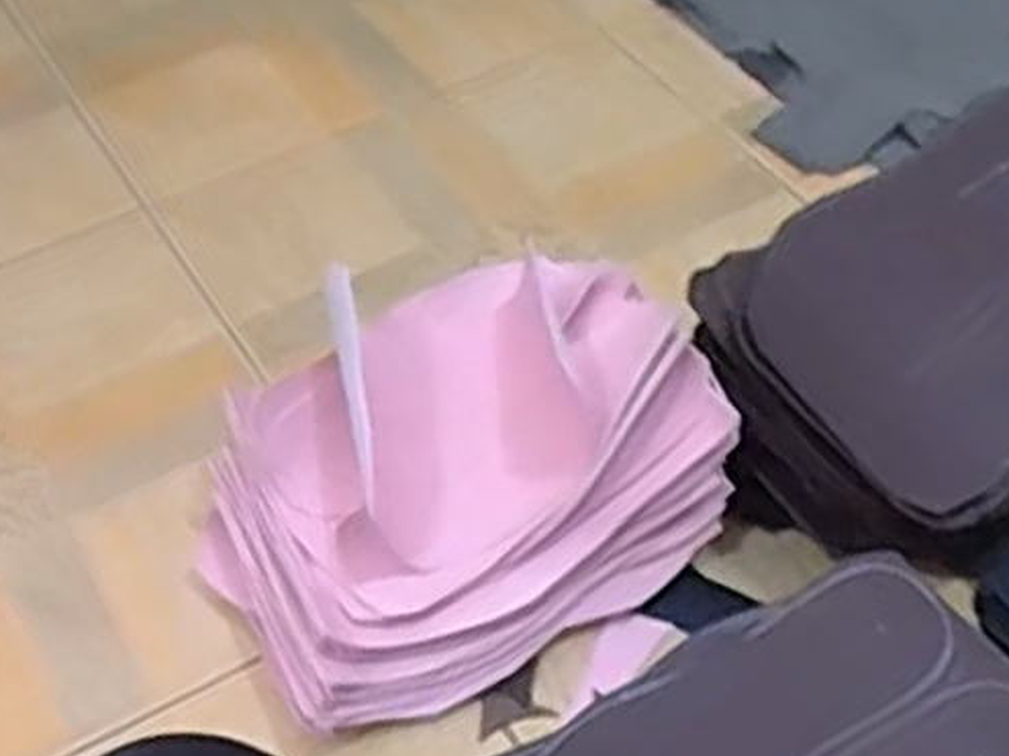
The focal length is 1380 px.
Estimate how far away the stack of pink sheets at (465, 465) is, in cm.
77.5
